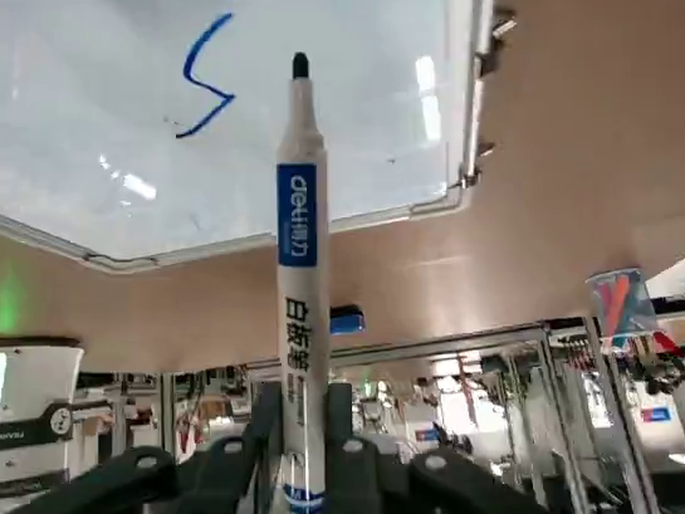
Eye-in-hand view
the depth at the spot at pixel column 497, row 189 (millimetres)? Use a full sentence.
The spot at pixel column 497, row 189 has a depth from the camera of 377 mm.
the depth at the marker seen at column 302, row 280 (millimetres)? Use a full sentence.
The marker seen at column 302, row 280 has a depth from the camera of 130 mm.
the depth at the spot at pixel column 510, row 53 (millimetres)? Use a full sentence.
The spot at pixel column 510, row 53 has a depth from the camera of 224 mm.
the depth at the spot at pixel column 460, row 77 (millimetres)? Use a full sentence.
The spot at pixel column 460, row 77 has a depth from the camera of 221 mm.
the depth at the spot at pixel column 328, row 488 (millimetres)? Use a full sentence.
The spot at pixel column 328, row 488 has a depth from the camera of 91 mm.
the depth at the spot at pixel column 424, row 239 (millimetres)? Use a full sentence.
The spot at pixel column 424, row 239 has a depth from the camera of 475 mm.
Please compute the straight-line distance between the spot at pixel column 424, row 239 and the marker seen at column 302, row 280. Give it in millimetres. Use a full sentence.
The distance of the spot at pixel column 424, row 239 from the marker seen at column 302, row 280 is about 357 mm.
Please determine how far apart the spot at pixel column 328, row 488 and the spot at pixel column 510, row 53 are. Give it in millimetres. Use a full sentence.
Measured in 3D, the distance from the spot at pixel column 328, row 488 to the spot at pixel column 510, row 53 is 207 mm.
